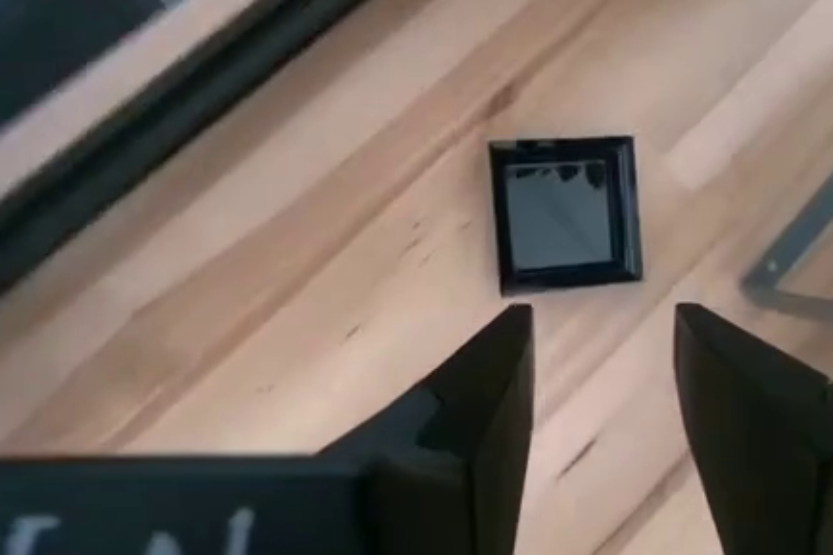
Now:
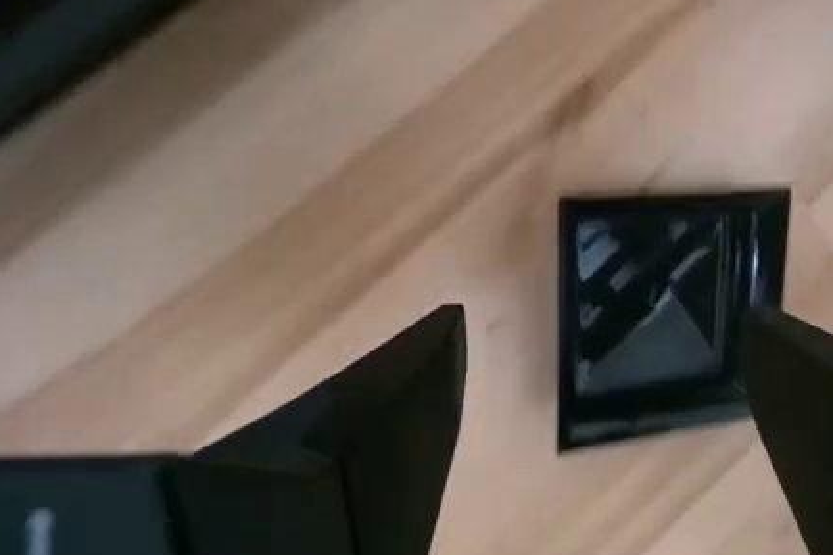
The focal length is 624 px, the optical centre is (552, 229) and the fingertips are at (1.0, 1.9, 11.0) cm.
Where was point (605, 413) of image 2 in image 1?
[534, 280]
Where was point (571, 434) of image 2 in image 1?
[511, 291]
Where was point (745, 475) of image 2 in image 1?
[645, 335]
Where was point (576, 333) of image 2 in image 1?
[510, 228]
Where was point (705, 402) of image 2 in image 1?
[602, 276]
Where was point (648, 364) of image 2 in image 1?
[562, 252]
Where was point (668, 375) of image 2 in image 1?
[575, 259]
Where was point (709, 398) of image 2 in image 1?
[605, 274]
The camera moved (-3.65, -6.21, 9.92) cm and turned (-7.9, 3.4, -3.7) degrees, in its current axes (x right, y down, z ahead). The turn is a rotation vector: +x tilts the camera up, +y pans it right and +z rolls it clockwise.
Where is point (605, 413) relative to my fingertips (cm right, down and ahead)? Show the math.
Same point in image 1: (534, 280)
Lens distortion: small
Corrected for the turn = (534, 280) rotated by (7.9, -3.4, 3.7) degrees = (496, 191)
Disparity in y = 191 − 413 = -222 px
Pixels from centre = 191 − 229 = -38 px
Depth = (focal length × move down − pixels from centre × move ahead) ÷ disparity = (624 × (-6.21) − (-38) × 9.92) ÷ (-222) = (-3875.04 − (-376.96)) ÷ (-222) = -3498.08 ÷ (-222) = 15.8 cm
Right of the camera = (x − centre x) × depth ÷ focal length = (605 − 552) × 15.8 ÷ 624 = 1.3 cm
Down from the camera = (y − centre y) × depth ÷ focal length = (413 − 229) × 15.8 ÷ 624 = 4.7 cm
Offset = (right, down, depth) − fingertips = (1.3, 4.7, 15.8) − (1.0, 1.9, 11.0) = (0.3, 2.8, 4.8) cm
If I closed now, would that point be between the fingertips? no
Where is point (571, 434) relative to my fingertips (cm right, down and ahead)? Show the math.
Same point in image 1: (511, 291)
Lens distortion: small
Corrected for the turn = (511, 291) rotated by (7.9, -3.4, 3.7) degrees = (473, 201)
Disparity in y = 201 − 434 = -233 px
Pixels from centre = 201 − 229 = -28 px
Depth = (focal length × move down − pixels from centre × move ahead) ÷ disparity = (624 × (-6.21) − (-28) × 9.92) ÷ (-233) = (-3875.04 − (-277.76)) ÷ (-233) = -3597.28 ÷ (-233) = 15.4 cm
Right of the camera = (x − centre x) × depth ÷ focal length = (571 − 552) × 15.4 ÷ 624 = 0.5 cm
Down from the camera = (y − centre y) × depth ÷ focal length = (434 − 229) × 15.4 ÷ 624 = 5.1 cm
Offset = (right, down, depth) − fingertips = (0.5, 5.1, 15.4) − (1.0, 1.9, 11.0) = (-0.5, 3.2, 4.4) cm
If I closed now, would that point be between the fingertips? no
